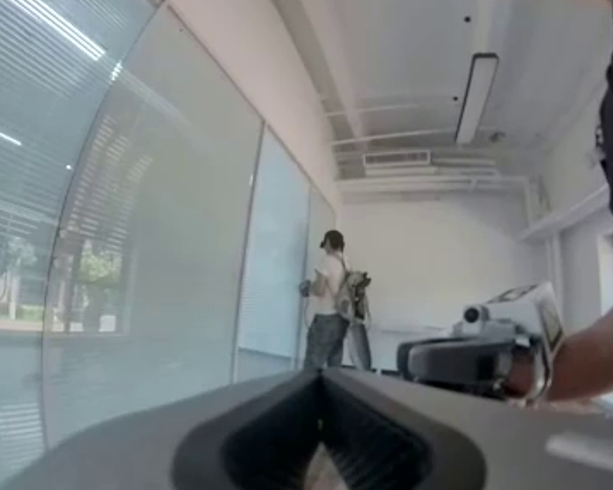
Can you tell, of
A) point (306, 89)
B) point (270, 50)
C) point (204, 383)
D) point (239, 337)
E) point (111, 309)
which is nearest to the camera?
point (111, 309)

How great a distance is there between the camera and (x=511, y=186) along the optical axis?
2.991m

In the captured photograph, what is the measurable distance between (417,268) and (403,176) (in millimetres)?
1269

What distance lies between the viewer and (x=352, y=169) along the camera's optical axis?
377.4 cm

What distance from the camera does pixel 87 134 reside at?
2.259ft

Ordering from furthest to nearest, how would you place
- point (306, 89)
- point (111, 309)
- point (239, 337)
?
point (306, 89) → point (239, 337) → point (111, 309)

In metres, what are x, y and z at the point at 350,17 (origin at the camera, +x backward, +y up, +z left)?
(-1.936, 2.131, -0.425)

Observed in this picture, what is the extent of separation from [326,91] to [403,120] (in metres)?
1.073

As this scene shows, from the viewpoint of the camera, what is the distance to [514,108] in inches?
91.43

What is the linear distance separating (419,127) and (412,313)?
2.459 meters

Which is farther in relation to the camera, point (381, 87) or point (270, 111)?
point (381, 87)

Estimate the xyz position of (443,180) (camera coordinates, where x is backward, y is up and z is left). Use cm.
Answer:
(-318.2, 86.9, -183.4)

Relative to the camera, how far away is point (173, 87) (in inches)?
40.58

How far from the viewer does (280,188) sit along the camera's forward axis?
81.48 inches

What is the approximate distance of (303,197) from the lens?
251.5 cm

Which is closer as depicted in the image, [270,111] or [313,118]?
[270,111]

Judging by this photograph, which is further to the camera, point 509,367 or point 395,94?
point 395,94

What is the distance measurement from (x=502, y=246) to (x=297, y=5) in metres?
3.685

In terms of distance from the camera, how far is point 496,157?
118.80 inches

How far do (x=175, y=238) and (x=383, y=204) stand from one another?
3107 millimetres

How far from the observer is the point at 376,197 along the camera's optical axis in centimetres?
366.2

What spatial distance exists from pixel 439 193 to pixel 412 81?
158.8cm

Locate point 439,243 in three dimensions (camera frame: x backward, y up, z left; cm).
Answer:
(-325.1, 2.2, -179.0)
